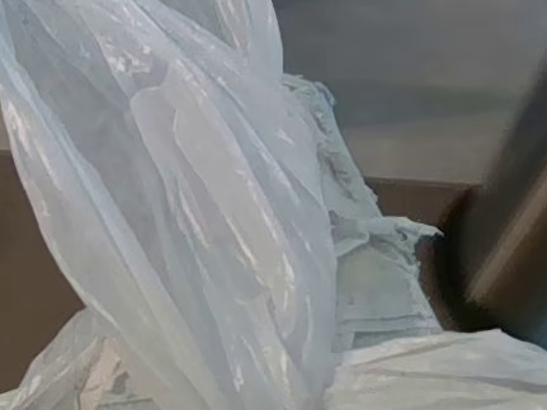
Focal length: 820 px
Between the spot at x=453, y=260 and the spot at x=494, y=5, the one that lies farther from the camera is the spot at x=494, y=5.
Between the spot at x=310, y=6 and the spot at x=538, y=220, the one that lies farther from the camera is the spot at x=310, y=6.
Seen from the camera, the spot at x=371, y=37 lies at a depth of 107.4 centimeters.
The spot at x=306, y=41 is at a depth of 105.4 centimeters.
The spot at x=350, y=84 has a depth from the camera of 101.9 centimeters.
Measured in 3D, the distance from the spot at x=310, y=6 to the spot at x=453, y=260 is 42.2 centimeters.
